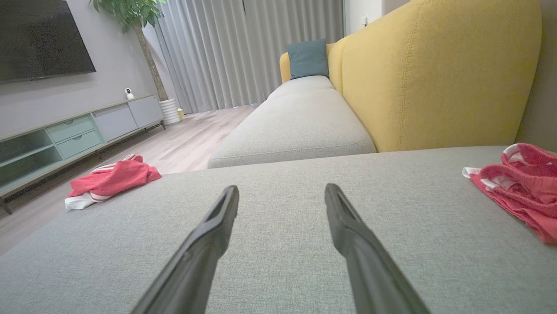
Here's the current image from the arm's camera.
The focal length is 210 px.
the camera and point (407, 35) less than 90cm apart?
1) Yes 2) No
1

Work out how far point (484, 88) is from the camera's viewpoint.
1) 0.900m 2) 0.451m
2

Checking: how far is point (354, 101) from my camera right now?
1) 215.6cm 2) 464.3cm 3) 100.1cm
3

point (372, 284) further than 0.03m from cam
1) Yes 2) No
1

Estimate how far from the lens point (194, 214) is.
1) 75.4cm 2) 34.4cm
2

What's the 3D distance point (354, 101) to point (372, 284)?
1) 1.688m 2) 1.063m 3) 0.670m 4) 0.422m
2

